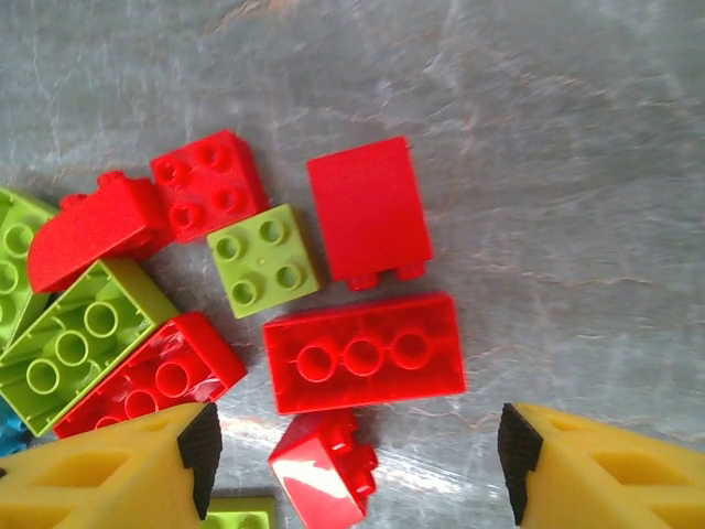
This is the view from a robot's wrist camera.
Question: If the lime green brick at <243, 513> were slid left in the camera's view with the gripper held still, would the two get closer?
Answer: no

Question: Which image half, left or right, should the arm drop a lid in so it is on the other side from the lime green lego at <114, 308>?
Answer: right

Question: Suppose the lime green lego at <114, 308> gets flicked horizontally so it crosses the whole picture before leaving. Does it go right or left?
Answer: right

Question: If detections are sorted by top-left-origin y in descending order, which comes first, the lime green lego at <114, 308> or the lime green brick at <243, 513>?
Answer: the lime green brick

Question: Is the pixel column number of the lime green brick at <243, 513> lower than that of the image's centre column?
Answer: yes

